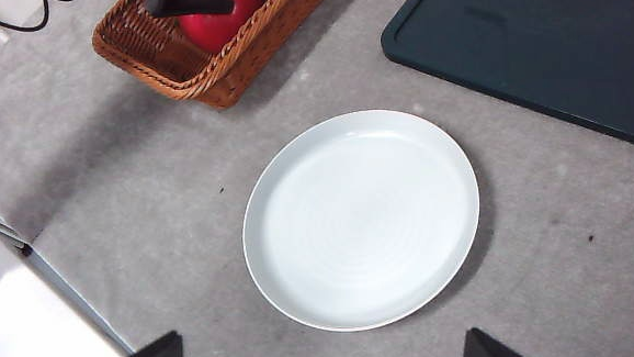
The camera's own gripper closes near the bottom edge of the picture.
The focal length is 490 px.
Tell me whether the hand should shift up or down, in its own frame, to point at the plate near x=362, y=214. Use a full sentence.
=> In the gripper frame, the vertical direction toward the plate near x=362, y=214 is down.
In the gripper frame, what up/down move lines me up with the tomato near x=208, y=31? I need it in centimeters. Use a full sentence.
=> In the tool frame, the vertical correction needed to align with the tomato near x=208, y=31 is 7.5 cm up.
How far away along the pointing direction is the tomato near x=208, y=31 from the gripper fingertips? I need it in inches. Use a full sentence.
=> Along the gripper's pointing direction, the tomato near x=208, y=31 lies ahead of the fingertips by 16.6 in.
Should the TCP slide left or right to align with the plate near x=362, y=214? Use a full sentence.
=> In the photo, the plate near x=362, y=214 is found to the right of the gripper.
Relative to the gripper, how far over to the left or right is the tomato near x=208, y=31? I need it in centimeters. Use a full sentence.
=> Centering the tool tip on the tomato near x=208, y=31 calls for a sideways translation of 11.2 cm to the left.
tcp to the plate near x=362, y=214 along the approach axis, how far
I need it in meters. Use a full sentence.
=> The gripper's remaining advance to be level with the plate near x=362, y=214 is 0.264 m.
